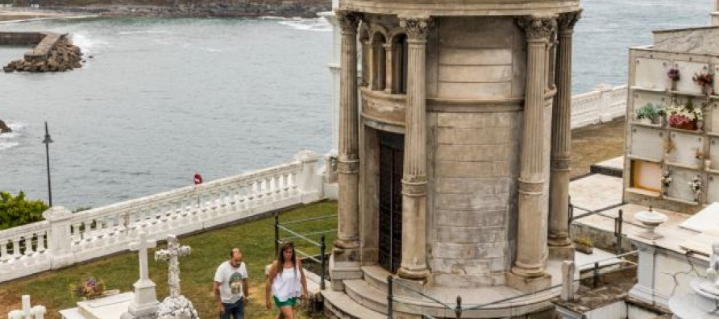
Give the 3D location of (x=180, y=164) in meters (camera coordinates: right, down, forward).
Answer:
(-9.52, 0.28, 51.71)

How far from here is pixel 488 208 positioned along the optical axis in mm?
15186

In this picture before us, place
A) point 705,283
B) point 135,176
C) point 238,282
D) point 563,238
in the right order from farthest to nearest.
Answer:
1. point 135,176
2. point 563,238
3. point 238,282
4. point 705,283

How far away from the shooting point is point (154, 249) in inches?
760

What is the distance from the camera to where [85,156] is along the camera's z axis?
53013 mm

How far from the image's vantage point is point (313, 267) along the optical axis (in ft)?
58.5

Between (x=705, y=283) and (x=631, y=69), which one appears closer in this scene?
(x=705, y=283)

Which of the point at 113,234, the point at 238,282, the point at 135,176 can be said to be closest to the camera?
the point at 238,282

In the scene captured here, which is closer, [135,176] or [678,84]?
[678,84]

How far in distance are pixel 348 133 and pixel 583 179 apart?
838 centimetres

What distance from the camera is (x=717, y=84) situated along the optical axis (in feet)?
60.8

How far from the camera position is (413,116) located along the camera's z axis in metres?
14.7

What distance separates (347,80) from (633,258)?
553cm

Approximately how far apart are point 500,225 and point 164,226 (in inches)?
318

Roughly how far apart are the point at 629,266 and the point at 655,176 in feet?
17.4

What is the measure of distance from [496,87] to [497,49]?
1.88ft

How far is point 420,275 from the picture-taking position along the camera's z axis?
15.0 meters

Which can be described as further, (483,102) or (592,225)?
(592,225)

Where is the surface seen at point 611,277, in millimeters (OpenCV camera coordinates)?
(3645, 1709, 14230)

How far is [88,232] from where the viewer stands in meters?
19.0

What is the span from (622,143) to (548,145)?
13632 mm

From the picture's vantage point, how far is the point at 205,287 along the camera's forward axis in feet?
56.6

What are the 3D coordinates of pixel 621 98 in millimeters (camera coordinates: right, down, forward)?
(8904, -2068, 33368)
